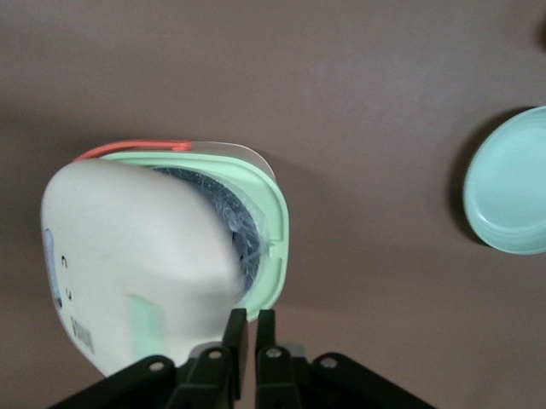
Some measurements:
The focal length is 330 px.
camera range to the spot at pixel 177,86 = 39.4 centimetres
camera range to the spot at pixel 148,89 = 39.4 centimetres
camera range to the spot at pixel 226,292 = 18.5 centimetres
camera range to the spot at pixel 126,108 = 39.9 centimetres
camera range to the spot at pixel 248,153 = 34.4 centimetres
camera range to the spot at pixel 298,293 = 48.1 centimetres
